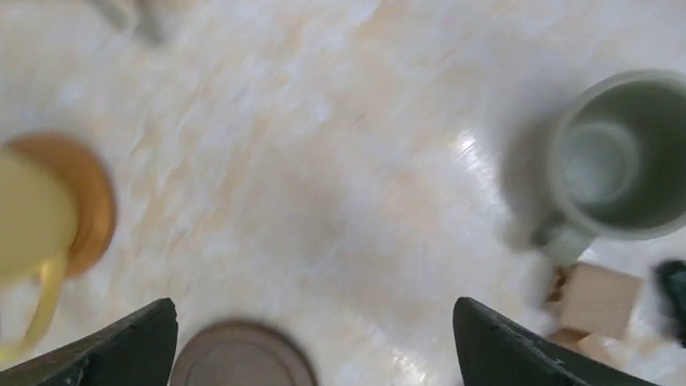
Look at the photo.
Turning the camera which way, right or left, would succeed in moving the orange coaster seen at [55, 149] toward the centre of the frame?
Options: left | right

left

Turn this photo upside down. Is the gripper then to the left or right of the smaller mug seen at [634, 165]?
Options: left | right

right

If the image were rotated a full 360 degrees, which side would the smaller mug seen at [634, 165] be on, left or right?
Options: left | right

right

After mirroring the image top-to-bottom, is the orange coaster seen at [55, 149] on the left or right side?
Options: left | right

left

